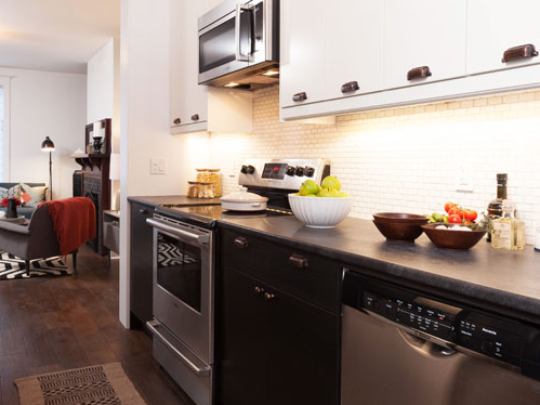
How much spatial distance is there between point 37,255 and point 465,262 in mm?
4143

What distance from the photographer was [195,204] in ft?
9.50

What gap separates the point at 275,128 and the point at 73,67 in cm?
585

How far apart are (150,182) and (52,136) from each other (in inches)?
208

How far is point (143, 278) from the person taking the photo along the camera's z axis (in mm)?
3053

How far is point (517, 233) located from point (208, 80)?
1816 millimetres

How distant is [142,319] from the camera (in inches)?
123

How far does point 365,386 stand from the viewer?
1428mm

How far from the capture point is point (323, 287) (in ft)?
5.14

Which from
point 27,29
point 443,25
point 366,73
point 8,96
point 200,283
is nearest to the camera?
point 443,25

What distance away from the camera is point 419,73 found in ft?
5.30

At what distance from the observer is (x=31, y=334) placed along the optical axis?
3.14 metres

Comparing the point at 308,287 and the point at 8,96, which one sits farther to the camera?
the point at 8,96

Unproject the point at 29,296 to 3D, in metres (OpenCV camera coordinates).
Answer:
(-2.08, 0.81, 3.96)

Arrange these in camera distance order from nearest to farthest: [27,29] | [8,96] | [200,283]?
[200,283], [27,29], [8,96]

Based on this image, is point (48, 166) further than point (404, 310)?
Yes

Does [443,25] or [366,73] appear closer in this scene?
[443,25]

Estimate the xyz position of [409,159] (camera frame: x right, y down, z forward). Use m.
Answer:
(0.56, -0.18, 2.13)

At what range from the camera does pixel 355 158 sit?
7.87 ft

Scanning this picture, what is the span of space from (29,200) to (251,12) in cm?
563

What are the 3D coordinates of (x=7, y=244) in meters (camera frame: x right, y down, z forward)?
(-2.70, 0.43, 4.64)

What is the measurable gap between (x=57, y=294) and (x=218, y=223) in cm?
264

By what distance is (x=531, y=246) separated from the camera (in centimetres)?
170
